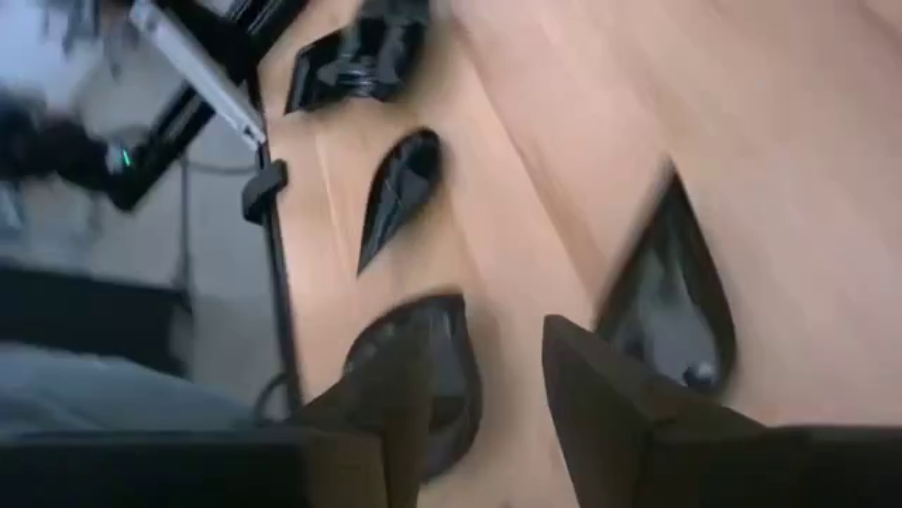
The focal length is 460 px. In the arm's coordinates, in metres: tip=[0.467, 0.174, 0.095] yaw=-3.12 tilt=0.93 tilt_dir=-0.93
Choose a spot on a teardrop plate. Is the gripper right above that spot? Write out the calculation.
Teardrop plate: pixel (675, 305)
Going straight down, the gripper lands at: (627, 372)
Error right in the picture ≈ 0.024 m
Error up in the picture ≈ 0.020 m
Picture right, in the arm's axes = (cos(yaw), sin(yaw)) = (cos(-3.12), sin(-3.12)) = (-1.000, -0.022)
Picture up, in the arm's axes = (-sin(yaw), cos(yaw)) = (0.022, -1.000)
Move = error right × picture right + error up × picture up = 0.024 × (-1.000, -0.022) + 0.020 × (0.022, -1.000) = (-0.024, -0.021) m
New position = tip + move = (0.467, 0.174) + (-0.024, -0.021) = (0.443, 0.153) m
Length of the move = √((-0.024)² + (-0.021)²) = 0.032 m
Lined up (within 0.02 m)? 0.032 ≥ 0.02, so no
